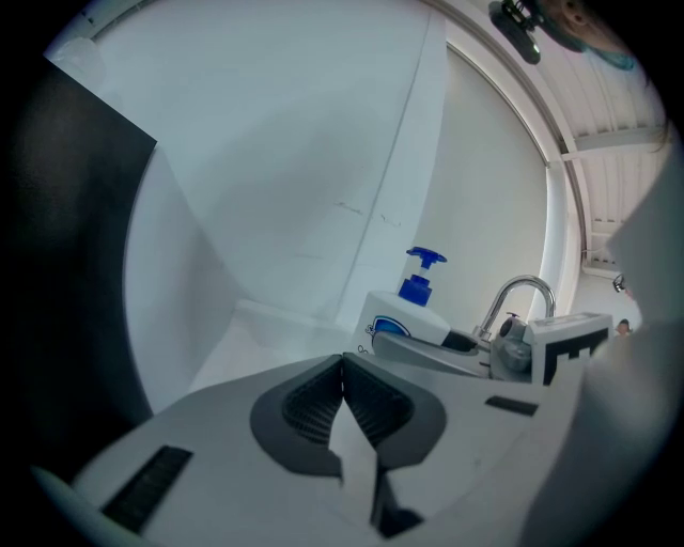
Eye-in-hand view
Checking: how far is the spot at pixel (207, 281) from the spot at pixel (300, 328)?
A. 27 centimeters
B. 66 centimeters
C. 42 centimeters
D. 17 centimeters
Answer:
D
closer one? the spot at pixel (387, 171) / the spot at pixel (384, 325)
A. the spot at pixel (384, 325)
B. the spot at pixel (387, 171)
Answer:
A
I'd like the distance from the camera to the spot at pixel (379, 225).
A. 54 centimeters
B. 26 centimeters
C. 13 centimeters
D. 6 centimeters
Answer:
B
Depth of the spot at pixel (342, 341) from the viewer?
A. 97 centimeters
B. 50 centimeters
C. 26 centimeters
D. 13 centimeters
Answer:
C
